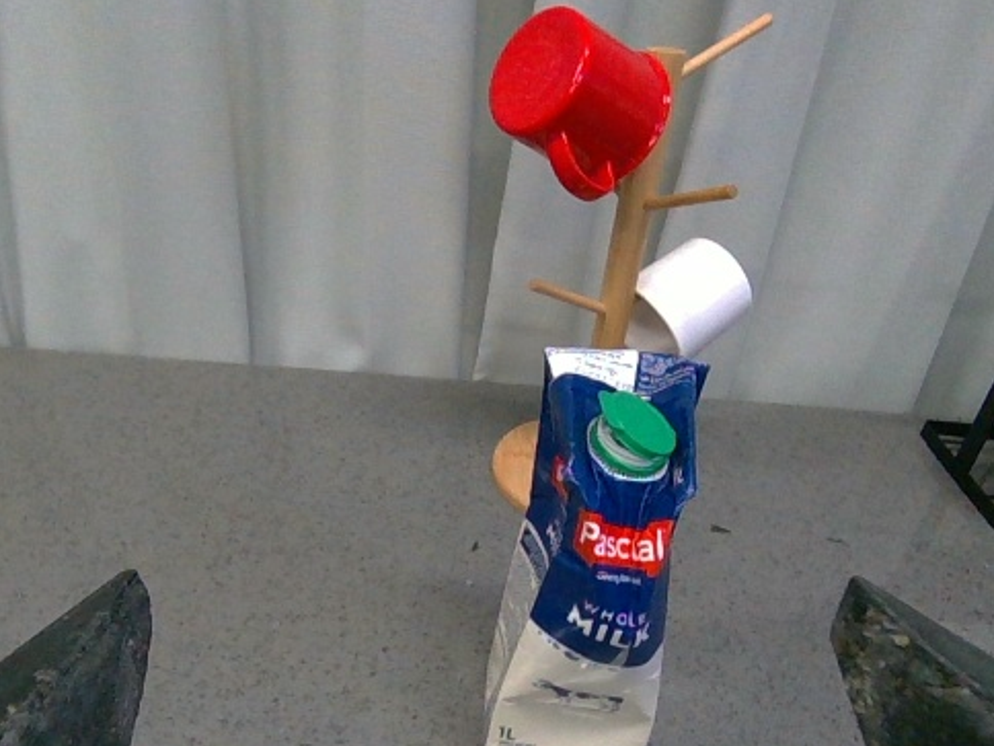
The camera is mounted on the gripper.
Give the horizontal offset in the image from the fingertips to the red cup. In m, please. Looks like 0.072m right.
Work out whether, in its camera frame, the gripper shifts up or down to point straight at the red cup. Up, in the camera frame.
